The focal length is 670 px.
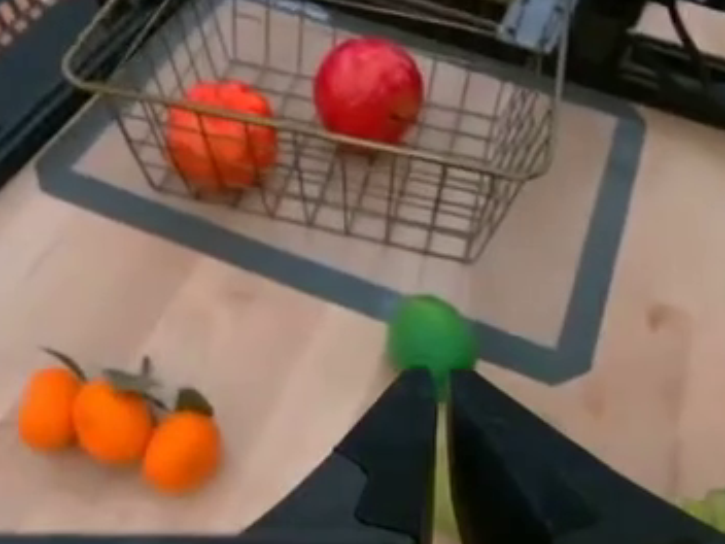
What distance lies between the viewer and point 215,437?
36.0 centimetres

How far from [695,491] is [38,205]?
0.470 metres

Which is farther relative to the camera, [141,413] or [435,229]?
[435,229]

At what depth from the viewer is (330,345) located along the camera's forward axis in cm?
42.6

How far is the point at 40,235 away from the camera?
0.462 m

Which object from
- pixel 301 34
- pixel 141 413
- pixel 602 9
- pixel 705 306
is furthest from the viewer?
pixel 301 34

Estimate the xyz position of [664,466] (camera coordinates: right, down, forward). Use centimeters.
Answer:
(18.1, 11.7, 39.0)

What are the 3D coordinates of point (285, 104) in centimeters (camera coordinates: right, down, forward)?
(-6.3, -13.7, 55.0)

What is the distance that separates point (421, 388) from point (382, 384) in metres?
0.322

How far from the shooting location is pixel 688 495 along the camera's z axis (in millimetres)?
381

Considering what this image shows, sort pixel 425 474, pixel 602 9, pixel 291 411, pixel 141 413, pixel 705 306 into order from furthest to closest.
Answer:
pixel 602 9 > pixel 705 306 > pixel 291 411 > pixel 141 413 > pixel 425 474

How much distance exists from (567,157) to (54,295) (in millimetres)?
392

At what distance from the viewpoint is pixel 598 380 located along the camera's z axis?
0.421 meters

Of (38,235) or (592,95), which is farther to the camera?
(592,95)

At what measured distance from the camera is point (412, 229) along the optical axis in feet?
1.584

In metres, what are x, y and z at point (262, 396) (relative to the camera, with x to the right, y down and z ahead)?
(-0.060, 0.075, 0.404)

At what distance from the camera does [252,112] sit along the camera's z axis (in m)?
0.463

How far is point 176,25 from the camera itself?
0.596 meters

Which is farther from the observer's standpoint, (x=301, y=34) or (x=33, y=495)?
(x=301, y=34)

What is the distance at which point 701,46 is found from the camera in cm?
62.4

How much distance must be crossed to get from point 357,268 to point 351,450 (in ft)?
1.270

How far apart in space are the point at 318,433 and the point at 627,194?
12.04 inches

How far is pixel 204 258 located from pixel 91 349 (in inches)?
3.68
